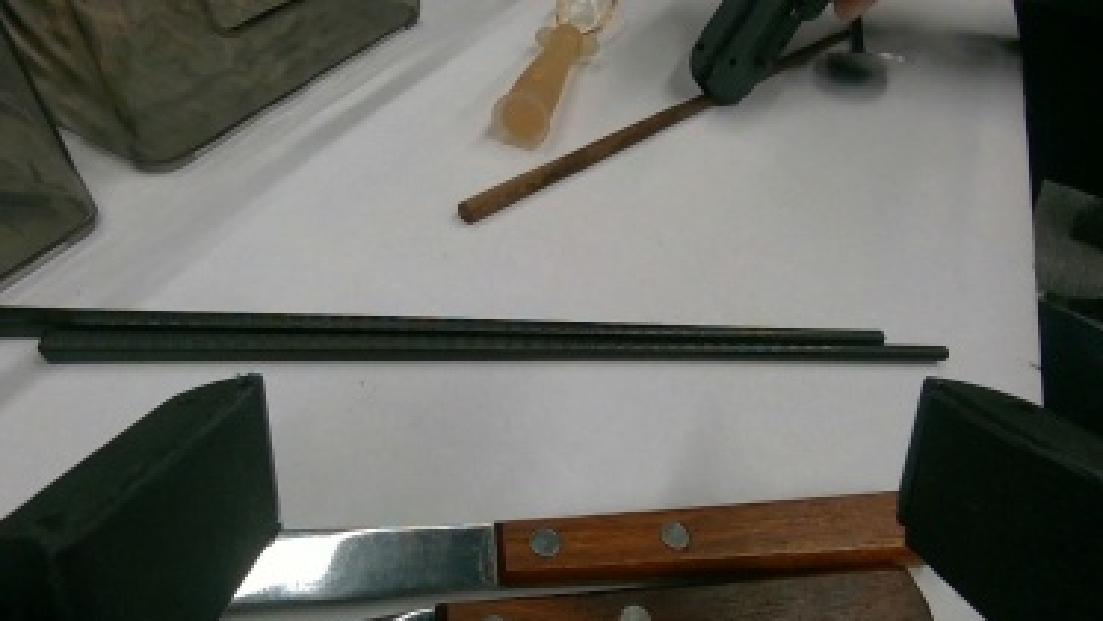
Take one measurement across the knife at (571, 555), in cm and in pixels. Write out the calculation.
True span ≈ 1.3 cm
Endpoints: (569, 517), (573, 585)
Apparent span = √((573 - 569)² + (585 - 517)²) = 68 px
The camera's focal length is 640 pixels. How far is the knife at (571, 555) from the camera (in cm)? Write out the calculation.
Depth = focal length × true span / apparent span = 640 × 1.3 / 68 = 12.2 cm
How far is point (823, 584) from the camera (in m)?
0.13
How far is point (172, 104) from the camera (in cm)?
19.4
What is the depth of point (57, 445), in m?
0.14
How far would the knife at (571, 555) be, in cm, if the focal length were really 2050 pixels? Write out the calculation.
Depth = focal length × true span / apparent span = 2050 × 1.3 / 68 = 39.2 cm
